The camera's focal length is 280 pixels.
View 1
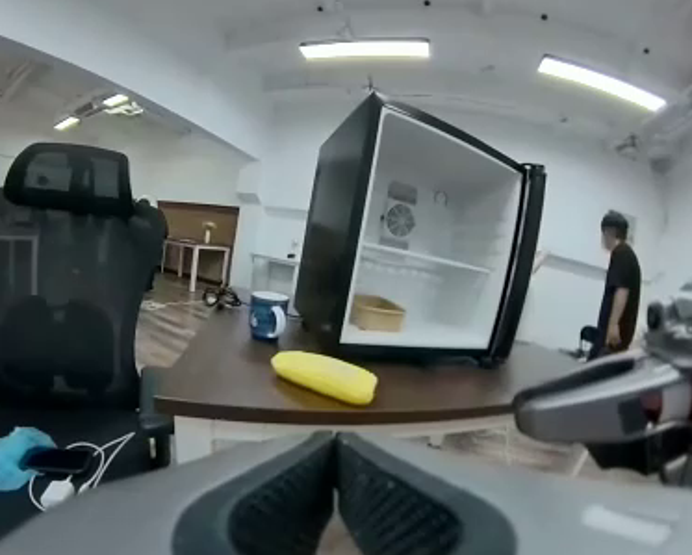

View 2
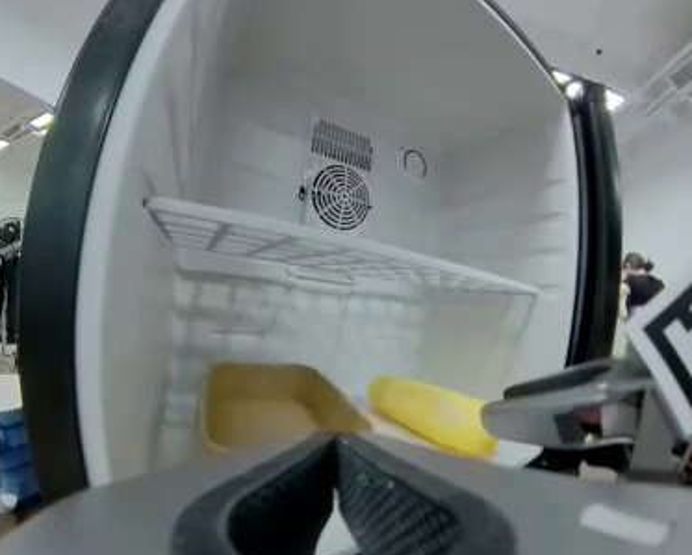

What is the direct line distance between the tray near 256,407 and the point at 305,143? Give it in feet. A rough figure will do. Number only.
1
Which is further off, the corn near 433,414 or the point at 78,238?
corn near 433,414
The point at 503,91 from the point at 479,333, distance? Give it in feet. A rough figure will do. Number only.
1
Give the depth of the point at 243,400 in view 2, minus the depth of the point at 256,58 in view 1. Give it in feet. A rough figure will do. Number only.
-9
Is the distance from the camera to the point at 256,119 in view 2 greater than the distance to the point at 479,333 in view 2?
No.
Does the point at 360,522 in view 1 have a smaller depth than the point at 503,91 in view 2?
Yes.
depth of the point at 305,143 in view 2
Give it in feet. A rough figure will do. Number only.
1
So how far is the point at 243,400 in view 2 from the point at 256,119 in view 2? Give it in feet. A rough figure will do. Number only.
1
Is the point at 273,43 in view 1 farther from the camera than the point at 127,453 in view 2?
Yes.
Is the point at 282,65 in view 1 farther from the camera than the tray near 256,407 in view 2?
Yes.
